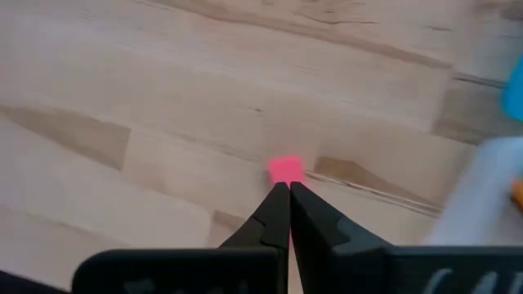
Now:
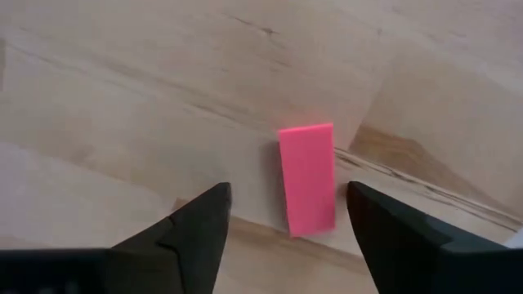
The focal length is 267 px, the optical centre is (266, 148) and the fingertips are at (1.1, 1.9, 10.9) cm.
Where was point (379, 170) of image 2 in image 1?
[336, 182]
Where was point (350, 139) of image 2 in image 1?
[313, 164]
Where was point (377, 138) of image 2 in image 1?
[330, 162]
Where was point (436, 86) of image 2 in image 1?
[359, 129]
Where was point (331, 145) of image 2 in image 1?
[301, 169]
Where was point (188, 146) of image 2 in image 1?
[219, 176]
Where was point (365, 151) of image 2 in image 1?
[324, 171]
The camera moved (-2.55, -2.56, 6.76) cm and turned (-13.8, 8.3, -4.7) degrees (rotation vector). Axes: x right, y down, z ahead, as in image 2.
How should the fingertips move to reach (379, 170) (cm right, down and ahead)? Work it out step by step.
In image 1: (336, 182)
Lens distortion: small
Without the rotation = (336, 182) rotated by (13.8, -8.3, 4.7) degrees = (295, 121)
Parallax in x = 295 - 379 = -84 px
Pixels from centre = 295 - 266 = 29 px
Depth = (focal length × move right - pixels from centre × move ahead) / parallax = (267 × (-2.55) - 29 × 6.76) / (-84) = (-680.85 - 196.04) / (-84) = -876.89 / (-84) = 10.4 cm
Right of the camera = (x - centre x) × depth / focal length = (379 - 266) × 10.4 / 267 = 4.4 cm
Down from the camera = (y - centre y) × depth / focal length = (170 - 148) × 10.4 / 267 = 0.9 cm
From the fingertips = (right, down, depth) - fingertips = (4.4, 0.9, 10.4) - (1.1, 1.9, 10.9) = (3.3, -1.0, -0.5) cm
Between the fingers? maybe
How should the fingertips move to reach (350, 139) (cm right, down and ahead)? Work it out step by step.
In image 1: (313, 164)
Lens distortion: small
Without the rotation = (313, 164) rotated by (13.8, -8.3, 4.7) degrees = (275, 102)
Parallax in x = 275 - 350 = -75 px
Pixels from centre = 275 - 266 = 9 px
Depth = (focal length × move right - pixels from centre × move ahead) / parallax = (267 × (-2.55) - 9 × 6.76) / (-75) = (-680.85 - 60.84) / (-75) = -741.69 / (-75) = 9.9 cm
Right of the camera = (x - centre x) × depth / focal length = (350 - 266) × 9.9 / 267 = 3.1 cm
Down from the camera = (y - centre y) × depth / focal length = (139 - 148) × 9.9 / 267 = -0.3 cm
From the fingertips = (right, down, depth) - fingertips = (3.1, -0.3, 9.9) - (1.1, 1.9, 10.9) = (2.0, -2.2, -1.0) cm
Between the fingers? no
